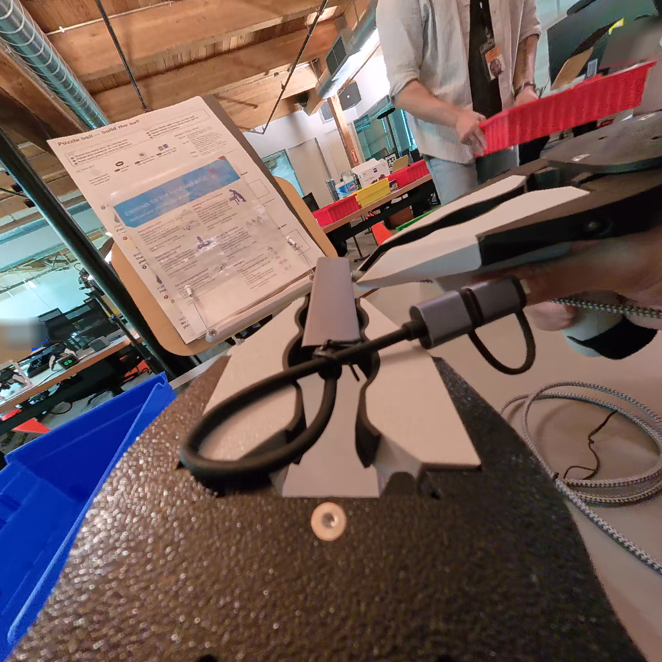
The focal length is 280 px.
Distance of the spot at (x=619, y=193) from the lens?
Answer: around 9.7 centimetres
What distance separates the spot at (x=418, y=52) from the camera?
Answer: around 110.4 centimetres
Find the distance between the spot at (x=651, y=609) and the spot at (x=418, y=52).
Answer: around 158.7 centimetres
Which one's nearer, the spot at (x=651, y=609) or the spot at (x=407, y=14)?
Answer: the spot at (x=651, y=609)
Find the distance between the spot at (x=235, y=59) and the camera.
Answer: around 447.3 centimetres
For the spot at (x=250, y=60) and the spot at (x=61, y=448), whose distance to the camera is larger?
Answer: the spot at (x=250, y=60)
